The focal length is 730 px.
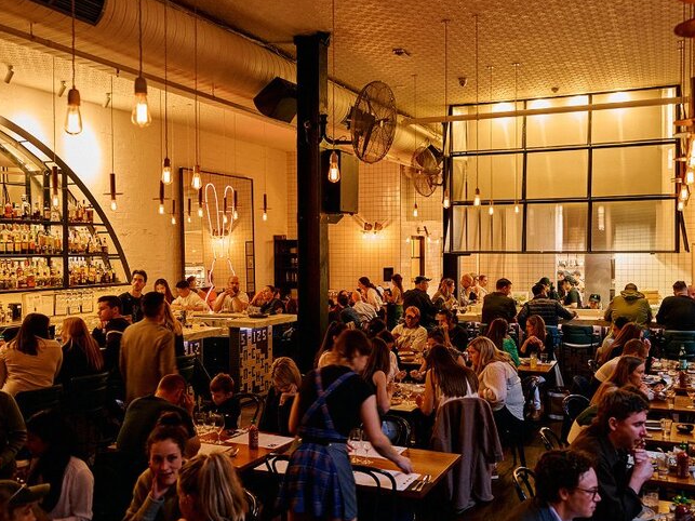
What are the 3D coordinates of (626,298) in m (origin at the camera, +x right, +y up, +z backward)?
(4.01, -0.55, -10.37)

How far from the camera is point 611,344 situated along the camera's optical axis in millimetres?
7386

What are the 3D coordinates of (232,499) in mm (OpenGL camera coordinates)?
(-417, -872, -2640)

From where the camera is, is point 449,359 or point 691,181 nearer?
point 449,359

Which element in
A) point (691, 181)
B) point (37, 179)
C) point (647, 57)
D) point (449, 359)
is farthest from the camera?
point (37, 179)

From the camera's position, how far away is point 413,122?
979cm

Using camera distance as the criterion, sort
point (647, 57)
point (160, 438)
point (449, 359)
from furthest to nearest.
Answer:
point (647, 57) > point (449, 359) > point (160, 438)

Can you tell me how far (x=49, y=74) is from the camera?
9877mm

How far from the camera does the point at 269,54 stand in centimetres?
814

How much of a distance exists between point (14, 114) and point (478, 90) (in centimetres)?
672

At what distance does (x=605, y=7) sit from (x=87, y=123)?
8.13 meters

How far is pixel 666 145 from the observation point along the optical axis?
1080 centimetres

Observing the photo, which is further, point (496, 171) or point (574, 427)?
point (496, 171)

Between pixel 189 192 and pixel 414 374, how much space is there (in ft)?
25.3

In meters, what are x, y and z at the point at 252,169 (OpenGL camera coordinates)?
(-2.08, 2.00, -16.06)

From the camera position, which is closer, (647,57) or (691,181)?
(691,181)

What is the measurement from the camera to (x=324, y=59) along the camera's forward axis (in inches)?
321

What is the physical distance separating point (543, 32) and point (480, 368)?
395 cm

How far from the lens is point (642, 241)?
10.9 metres

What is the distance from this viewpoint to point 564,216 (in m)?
11.4

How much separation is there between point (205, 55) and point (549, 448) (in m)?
4.91

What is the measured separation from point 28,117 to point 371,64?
5112mm

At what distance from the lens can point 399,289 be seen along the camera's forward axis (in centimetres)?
1333
